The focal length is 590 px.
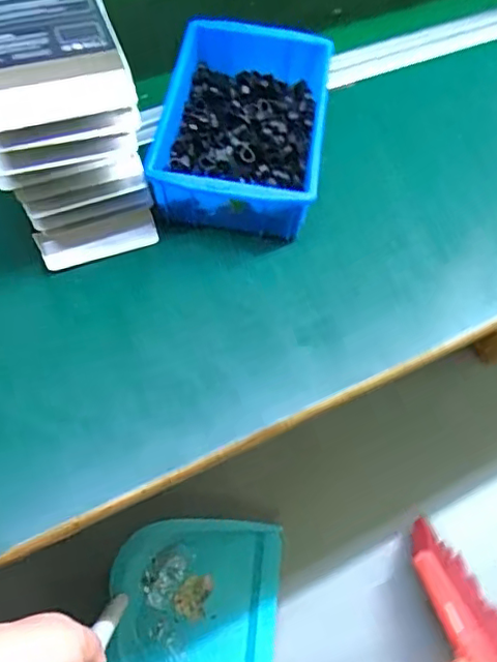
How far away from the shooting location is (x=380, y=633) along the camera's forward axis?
1.060 m

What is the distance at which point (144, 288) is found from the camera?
1.543ft

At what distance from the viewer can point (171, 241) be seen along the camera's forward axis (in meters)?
0.488

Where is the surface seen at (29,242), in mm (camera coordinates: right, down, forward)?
(-180, -73, 482)

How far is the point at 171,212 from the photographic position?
18.75 inches

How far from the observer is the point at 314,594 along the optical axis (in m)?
1.089

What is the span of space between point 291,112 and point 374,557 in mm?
873

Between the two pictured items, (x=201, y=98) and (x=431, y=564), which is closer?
(x=201, y=98)

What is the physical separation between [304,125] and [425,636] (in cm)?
93.7

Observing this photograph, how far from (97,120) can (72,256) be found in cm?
15.7

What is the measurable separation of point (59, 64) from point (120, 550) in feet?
2.364

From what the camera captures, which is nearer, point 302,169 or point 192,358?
point 192,358

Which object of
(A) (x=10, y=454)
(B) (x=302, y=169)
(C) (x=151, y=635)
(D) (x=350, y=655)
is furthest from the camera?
(D) (x=350, y=655)

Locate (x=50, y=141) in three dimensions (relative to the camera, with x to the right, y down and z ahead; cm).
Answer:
(-11.9, -11.4, 35.0)

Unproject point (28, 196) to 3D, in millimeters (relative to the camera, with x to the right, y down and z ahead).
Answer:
(-156, -96, 414)

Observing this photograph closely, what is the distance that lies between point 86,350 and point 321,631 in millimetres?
855

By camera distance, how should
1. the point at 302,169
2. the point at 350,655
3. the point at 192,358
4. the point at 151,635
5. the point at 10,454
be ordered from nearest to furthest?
the point at 10,454
the point at 192,358
the point at 302,169
the point at 151,635
the point at 350,655

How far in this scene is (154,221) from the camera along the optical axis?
0.495 meters

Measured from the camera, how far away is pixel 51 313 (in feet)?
1.487

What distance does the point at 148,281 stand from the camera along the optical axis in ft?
1.551

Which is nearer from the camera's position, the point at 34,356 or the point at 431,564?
the point at 34,356

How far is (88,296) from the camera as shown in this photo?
0.465 meters

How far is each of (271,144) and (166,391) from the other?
228 millimetres
